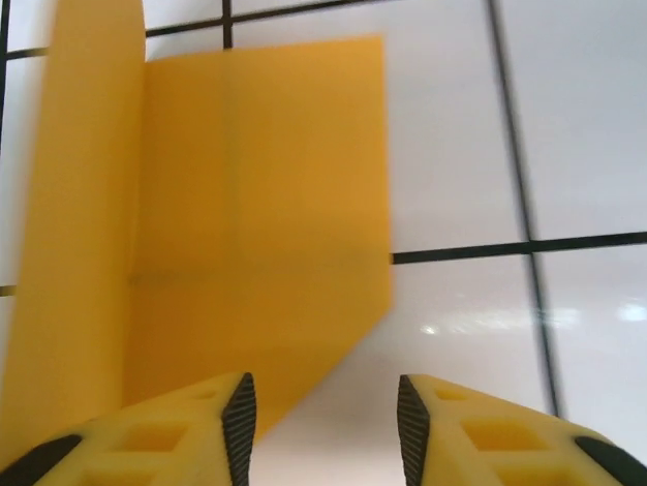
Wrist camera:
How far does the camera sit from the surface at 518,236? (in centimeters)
13.4 cm
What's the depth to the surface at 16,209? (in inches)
6.3 in
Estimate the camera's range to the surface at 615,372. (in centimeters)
12.4 cm
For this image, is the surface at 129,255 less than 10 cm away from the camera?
nope
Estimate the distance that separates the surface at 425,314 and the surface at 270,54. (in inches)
4.4 in
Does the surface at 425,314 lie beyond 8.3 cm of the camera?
yep
